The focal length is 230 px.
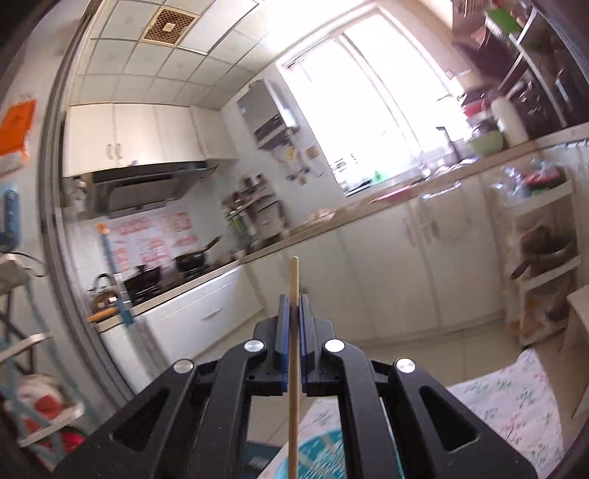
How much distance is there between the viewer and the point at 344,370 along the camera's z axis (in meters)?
0.066

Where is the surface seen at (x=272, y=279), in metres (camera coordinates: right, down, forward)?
(-0.138, 0.205, 1.435)

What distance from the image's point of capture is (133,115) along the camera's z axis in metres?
1.182

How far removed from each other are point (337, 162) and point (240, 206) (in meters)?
0.917

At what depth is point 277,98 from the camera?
150.9 centimetres

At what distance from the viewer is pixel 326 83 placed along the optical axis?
1.472 m

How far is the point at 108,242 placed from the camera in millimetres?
482

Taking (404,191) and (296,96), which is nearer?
(404,191)

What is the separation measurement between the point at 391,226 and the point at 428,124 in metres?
0.920

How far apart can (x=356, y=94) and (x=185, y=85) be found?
4.525 feet

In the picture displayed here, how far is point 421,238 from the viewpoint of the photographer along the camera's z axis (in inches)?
35.59

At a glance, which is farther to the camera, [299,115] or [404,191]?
[299,115]

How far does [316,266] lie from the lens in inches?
48.99

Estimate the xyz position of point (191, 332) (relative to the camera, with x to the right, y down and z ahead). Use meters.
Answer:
(-0.550, 0.458, 1.067)

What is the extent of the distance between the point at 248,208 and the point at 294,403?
6.328ft

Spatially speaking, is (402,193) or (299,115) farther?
(299,115)

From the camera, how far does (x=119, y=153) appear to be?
107.8 centimetres
